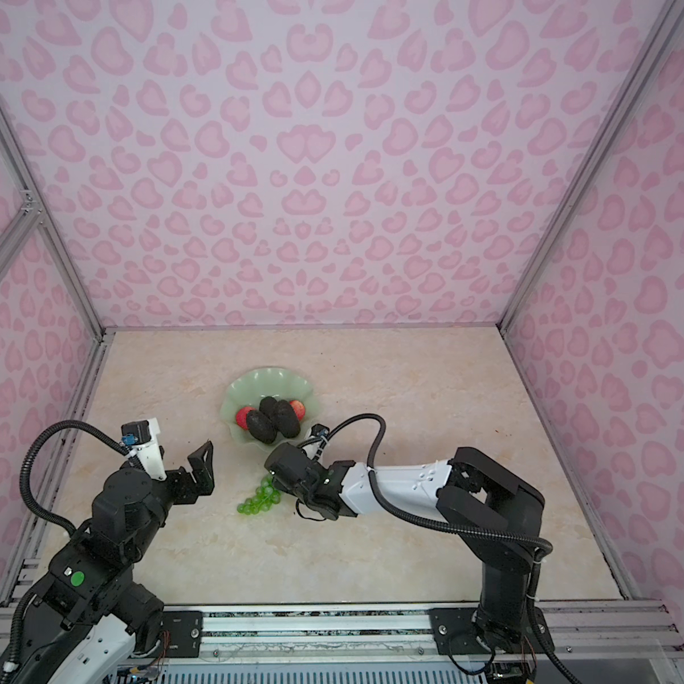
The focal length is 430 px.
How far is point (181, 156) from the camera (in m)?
0.908
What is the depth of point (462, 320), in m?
1.262
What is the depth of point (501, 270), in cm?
112.5
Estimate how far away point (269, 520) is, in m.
0.882
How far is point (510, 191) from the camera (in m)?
0.963
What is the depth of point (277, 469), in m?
0.714
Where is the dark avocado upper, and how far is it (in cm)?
(261, 428), 94.2 cm
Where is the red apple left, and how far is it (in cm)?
(241, 414), 98.9 cm
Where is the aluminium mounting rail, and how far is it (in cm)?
(377, 631), 75.9 cm
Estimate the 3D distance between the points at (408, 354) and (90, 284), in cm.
88.8
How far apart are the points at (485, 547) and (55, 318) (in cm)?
103.7
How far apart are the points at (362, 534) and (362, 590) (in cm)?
10.2
